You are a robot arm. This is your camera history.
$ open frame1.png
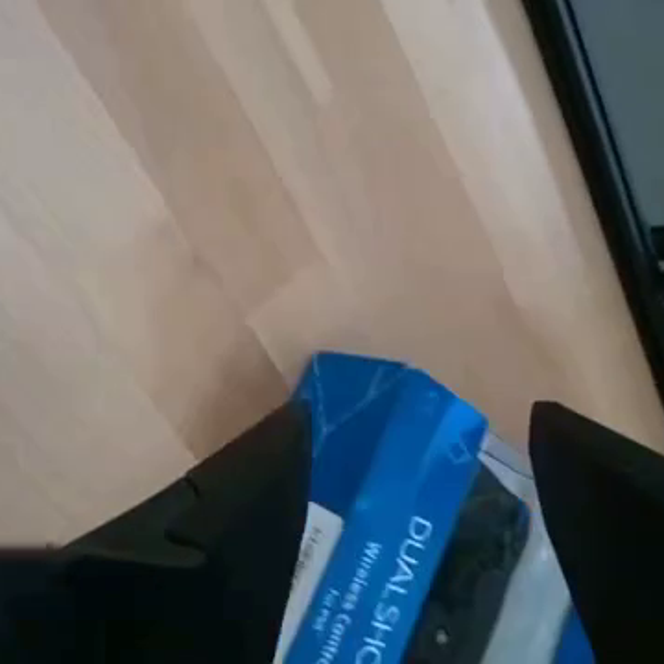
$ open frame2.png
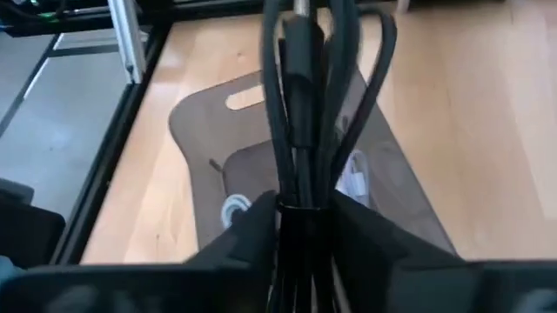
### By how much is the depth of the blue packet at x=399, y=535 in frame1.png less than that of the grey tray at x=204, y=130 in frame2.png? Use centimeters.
3.3

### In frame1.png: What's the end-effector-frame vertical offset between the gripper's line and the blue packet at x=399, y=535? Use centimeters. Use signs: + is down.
7.6

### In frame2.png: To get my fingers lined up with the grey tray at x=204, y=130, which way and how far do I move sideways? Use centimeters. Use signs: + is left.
7.1

